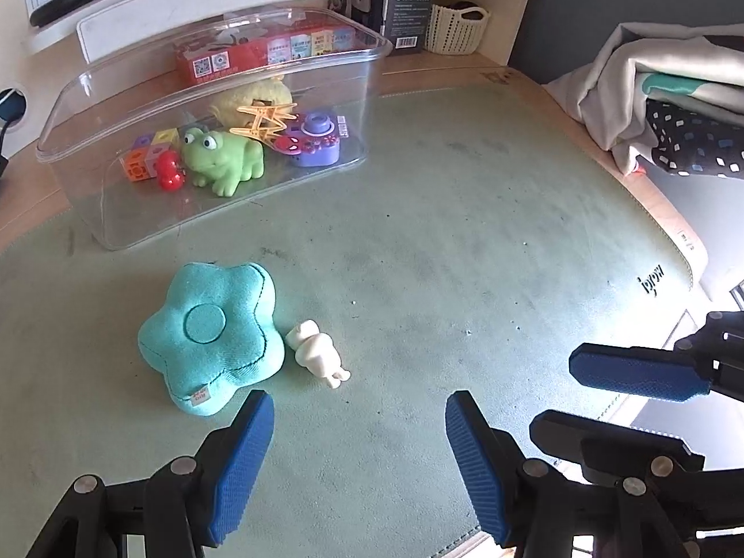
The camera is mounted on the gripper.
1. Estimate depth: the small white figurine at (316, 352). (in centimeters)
About 16.6 cm
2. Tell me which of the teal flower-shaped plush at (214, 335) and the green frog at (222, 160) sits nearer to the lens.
The teal flower-shaped plush
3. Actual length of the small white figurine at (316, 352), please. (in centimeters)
About 3.6 cm
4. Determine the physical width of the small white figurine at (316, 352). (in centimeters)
About 1.8 cm
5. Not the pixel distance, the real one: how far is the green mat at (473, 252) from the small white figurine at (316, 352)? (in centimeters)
About 12.7 cm
